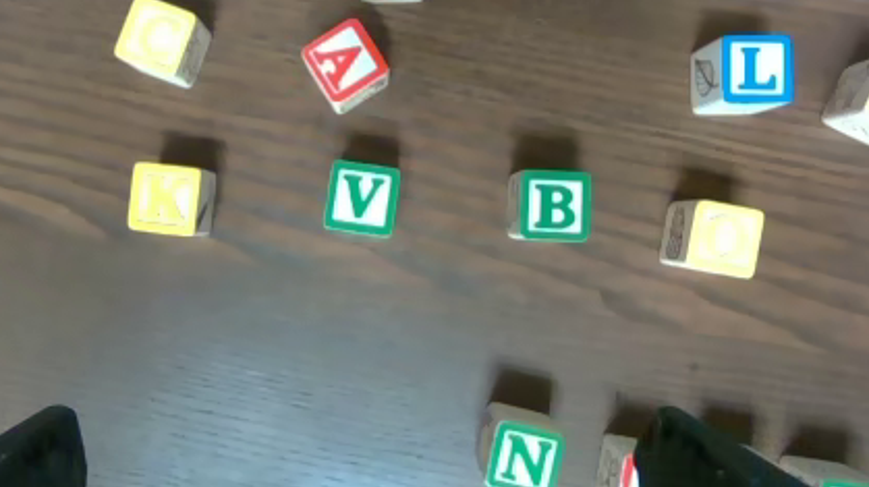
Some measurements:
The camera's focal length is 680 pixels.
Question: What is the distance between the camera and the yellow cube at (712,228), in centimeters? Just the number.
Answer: 28.8

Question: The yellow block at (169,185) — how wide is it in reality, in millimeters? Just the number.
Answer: 30

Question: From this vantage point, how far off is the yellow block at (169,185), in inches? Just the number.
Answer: 11.7

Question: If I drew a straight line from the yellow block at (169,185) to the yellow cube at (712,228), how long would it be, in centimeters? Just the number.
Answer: 23.6

